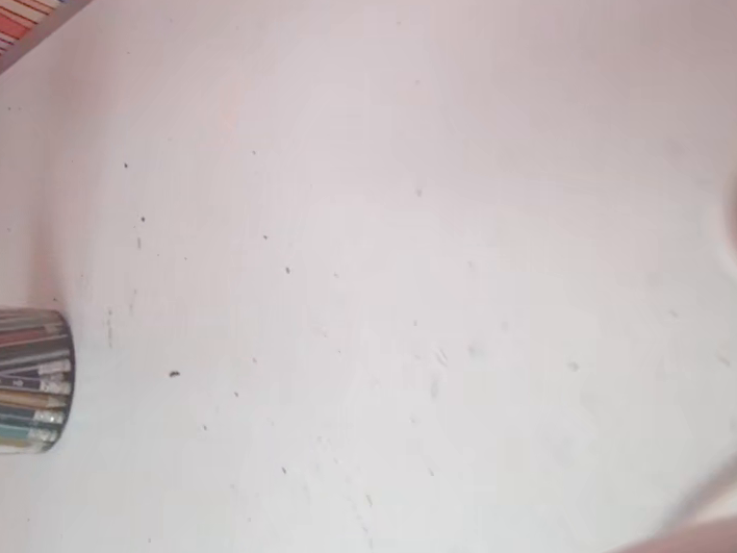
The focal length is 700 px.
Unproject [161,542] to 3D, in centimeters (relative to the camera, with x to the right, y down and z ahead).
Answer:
(-10.0, 11.8, 33.2)

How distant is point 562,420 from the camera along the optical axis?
0.202 m

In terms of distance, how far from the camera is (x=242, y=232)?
315 mm

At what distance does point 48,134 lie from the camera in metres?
0.487

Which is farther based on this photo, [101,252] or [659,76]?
[101,252]

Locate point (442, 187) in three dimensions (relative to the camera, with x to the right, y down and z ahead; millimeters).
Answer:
(24, -28, 240)

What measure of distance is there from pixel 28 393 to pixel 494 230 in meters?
0.301

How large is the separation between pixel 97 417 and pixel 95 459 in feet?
0.072

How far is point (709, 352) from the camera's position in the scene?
7.04 inches

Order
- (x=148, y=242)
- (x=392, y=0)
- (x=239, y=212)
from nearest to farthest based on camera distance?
(x=392, y=0) → (x=239, y=212) → (x=148, y=242)

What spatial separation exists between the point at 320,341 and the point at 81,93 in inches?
11.25

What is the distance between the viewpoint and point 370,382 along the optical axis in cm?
25.3

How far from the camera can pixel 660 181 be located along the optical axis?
0.628 feet

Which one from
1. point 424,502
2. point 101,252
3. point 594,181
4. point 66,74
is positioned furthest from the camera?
point 66,74

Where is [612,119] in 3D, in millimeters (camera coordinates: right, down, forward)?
(69, -42, 202)

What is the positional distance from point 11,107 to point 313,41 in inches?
14.35

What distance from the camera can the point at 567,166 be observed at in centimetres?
21.0

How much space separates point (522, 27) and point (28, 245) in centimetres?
39.6

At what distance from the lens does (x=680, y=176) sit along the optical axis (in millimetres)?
188

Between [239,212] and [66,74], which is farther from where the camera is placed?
[66,74]

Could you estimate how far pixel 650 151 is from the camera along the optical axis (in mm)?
194

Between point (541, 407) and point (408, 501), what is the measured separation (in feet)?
0.190
